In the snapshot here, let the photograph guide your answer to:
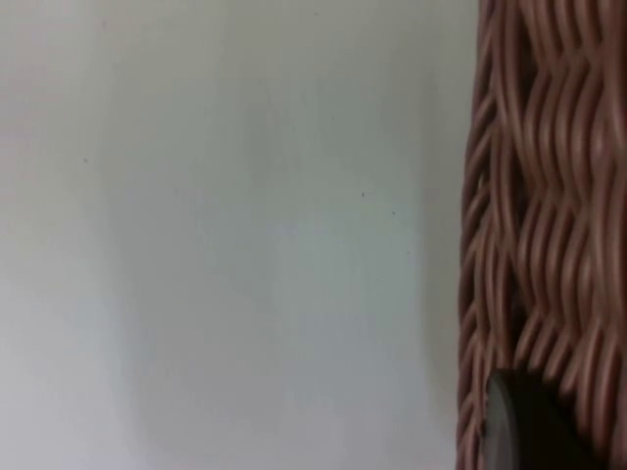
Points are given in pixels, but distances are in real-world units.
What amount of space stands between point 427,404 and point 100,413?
0.13 m

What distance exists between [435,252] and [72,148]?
141 millimetres

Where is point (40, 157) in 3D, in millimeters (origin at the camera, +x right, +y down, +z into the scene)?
(-86, -28, 189)

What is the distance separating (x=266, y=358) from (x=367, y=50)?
12.1 centimetres

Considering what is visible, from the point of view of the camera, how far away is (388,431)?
0.26 meters

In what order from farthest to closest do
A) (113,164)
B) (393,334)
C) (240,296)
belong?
1. (393,334)
2. (240,296)
3. (113,164)

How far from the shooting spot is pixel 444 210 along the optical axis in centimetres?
24.3

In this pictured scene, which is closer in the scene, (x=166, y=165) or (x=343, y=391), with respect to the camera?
(x=166, y=165)

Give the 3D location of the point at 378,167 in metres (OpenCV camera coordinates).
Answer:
(0.023, -0.030, 0.230)

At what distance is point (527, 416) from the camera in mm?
121

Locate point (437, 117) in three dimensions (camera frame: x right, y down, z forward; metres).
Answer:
(0.046, -0.049, 0.231)

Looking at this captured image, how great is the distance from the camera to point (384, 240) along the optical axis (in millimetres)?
237

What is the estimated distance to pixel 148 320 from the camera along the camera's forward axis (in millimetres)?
212

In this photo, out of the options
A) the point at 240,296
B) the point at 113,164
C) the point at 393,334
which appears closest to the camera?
the point at 113,164

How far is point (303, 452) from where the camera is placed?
245mm

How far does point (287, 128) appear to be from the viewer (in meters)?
0.21

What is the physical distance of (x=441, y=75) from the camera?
0.23m

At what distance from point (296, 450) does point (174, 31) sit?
0.537 feet

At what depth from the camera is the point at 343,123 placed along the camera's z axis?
0.725ft

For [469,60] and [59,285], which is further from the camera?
[469,60]

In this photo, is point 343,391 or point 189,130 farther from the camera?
point 343,391

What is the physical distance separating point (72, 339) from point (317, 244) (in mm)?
92

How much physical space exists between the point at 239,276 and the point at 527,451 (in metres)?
0.13
